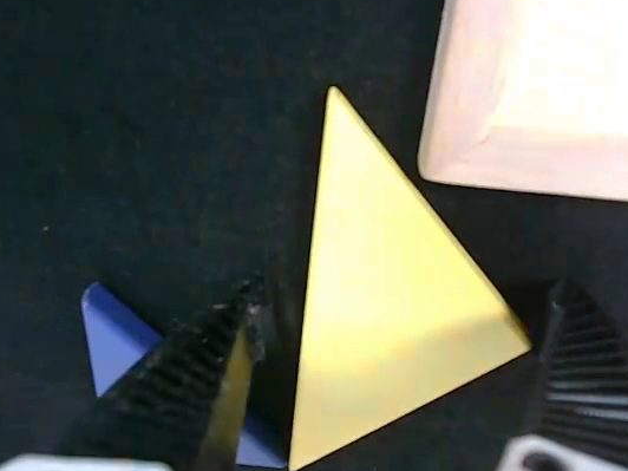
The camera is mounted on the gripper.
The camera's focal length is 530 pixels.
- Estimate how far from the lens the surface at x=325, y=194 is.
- About 0.103 metres from the camera.
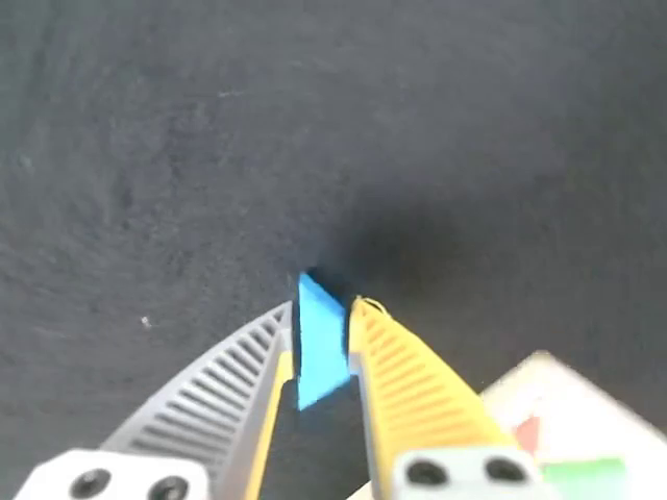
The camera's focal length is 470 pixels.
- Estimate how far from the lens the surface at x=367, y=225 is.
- About 0.120 metres from the camera.
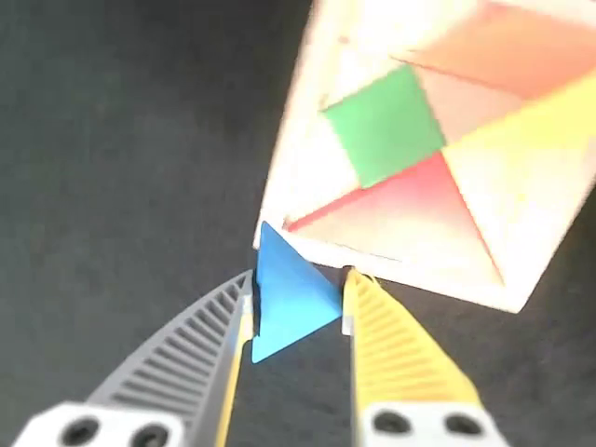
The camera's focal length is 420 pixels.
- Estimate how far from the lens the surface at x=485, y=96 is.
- About 0.150 metres from the camera.
